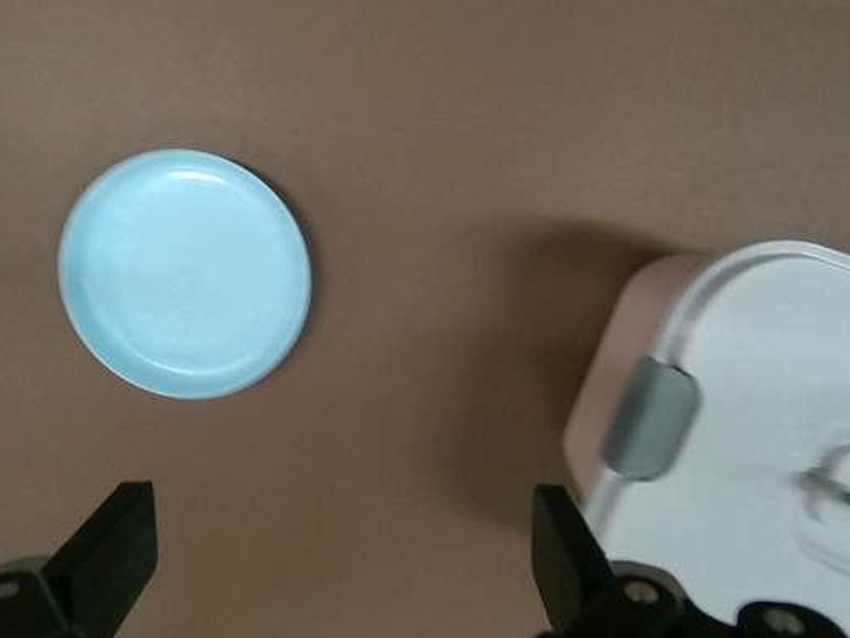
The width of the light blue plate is 0.186 meters.
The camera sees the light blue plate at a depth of 0.484 meters.
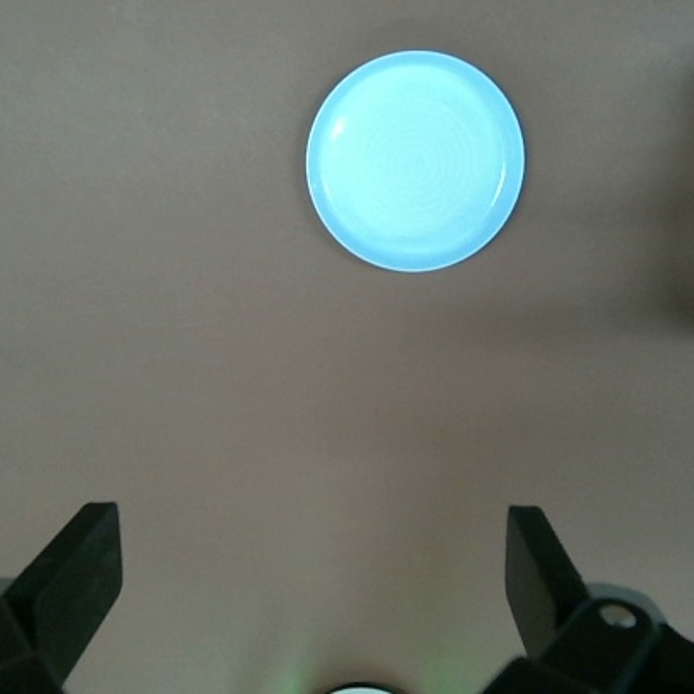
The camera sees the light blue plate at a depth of 0.570 meters.
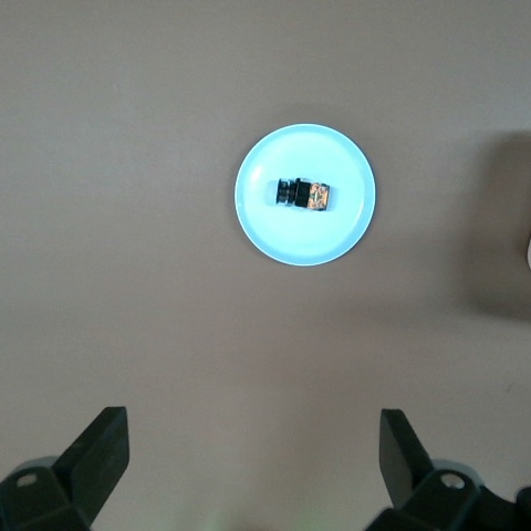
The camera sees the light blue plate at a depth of 0.592 meters.
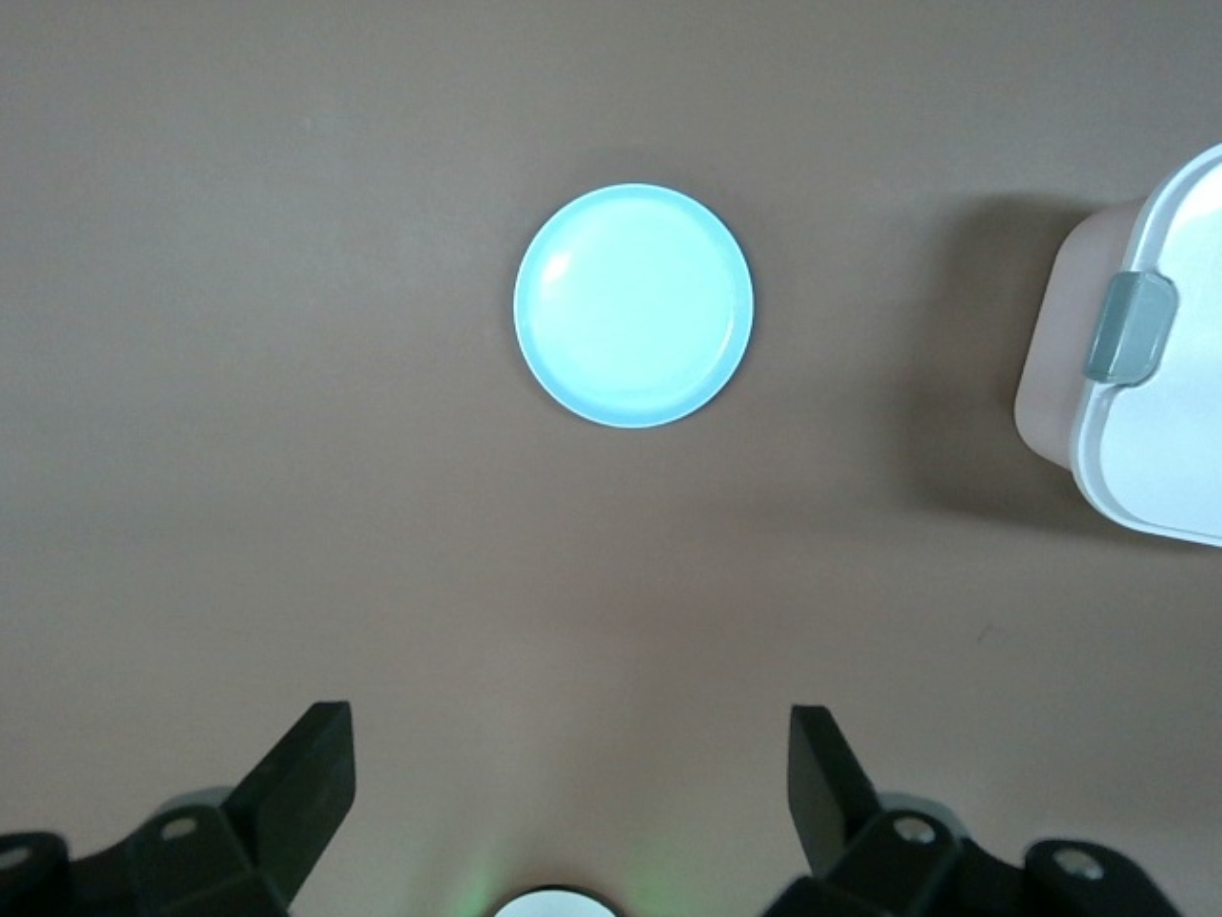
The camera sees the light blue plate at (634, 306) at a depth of 0.586 meters.
